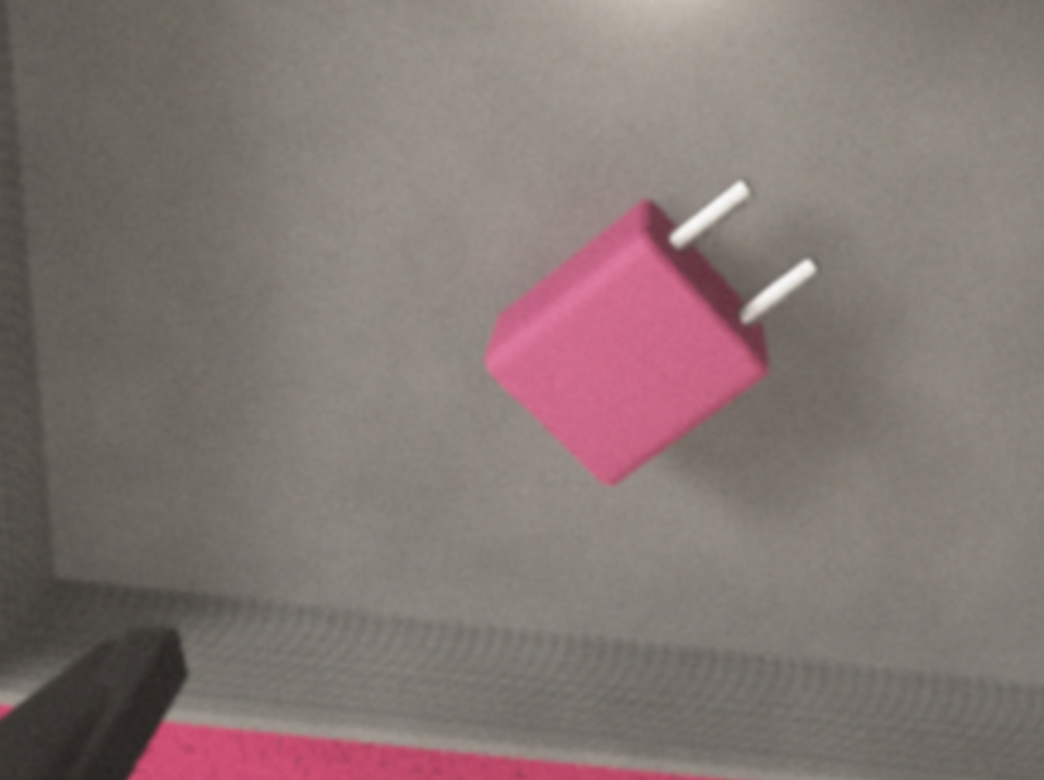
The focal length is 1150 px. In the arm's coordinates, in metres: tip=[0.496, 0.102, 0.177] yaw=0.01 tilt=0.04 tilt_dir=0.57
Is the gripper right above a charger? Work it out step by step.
Charger: at (638, 336)
Spot straight below the gripper: (647, 329)
Gap right in the picture ≈ -0.001 m
Gap up in the picture ≈ -0.002 m
Picture right, in the arm's axes = (cos(yaw), sin(yaw)) = (cos(0.01), sin(0.01)) = (1.000, 0.010)
Picture up, in the arm's axes = (-sin(yaw), cos(yaw)) = (-0.010, 1.000)
Move = gap right × picture right + gap up × picture up = -0.001 × (1.000, 0.010) + (-0.002) × (-0.010, 1.000) = (-0.001, -0.002) m
Target = tip + move = (0.496, 0.102) + (-0.001, -0.002) = (0.495, 0.100) m
Length of the move = √((-0.001)² + (-0.002)²) = 0.002 m
Lined up (within 0.02 m)? 0.002 < 0.02, so yes
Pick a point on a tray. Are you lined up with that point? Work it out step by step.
Tray: at (453, 94)
Spot straight below the gripper: (647, 329)
Gap right in the picture ≈ -0.034 m
Gap up in the picture ≈ 0.036 m
Picture right, in the arm's axes = (cos(yaw), sin(yaw)) = (cos(0.01), sin(0.01)) = (1.000, 0.010)
Picture up, in the arm's axes = (-sin(yaw), cos(yaw)) = (-0.010, 1.000)
Move = gap right × picture right + gap up × picture up = -0.034 × (1.000, 0.010) + 0.036 × (-0.010, 1.000) = (-0.034, 0.036) m
Target = tip + move = (0.496, 0.102) + (-0.034, 0.036) = (0.462, 0.138) m
Length of the move = √((-0.034)² + 0.036²) = 0.050 m
Lined up (within 0.02 m)? 0.050 ≥ 0.02, so no
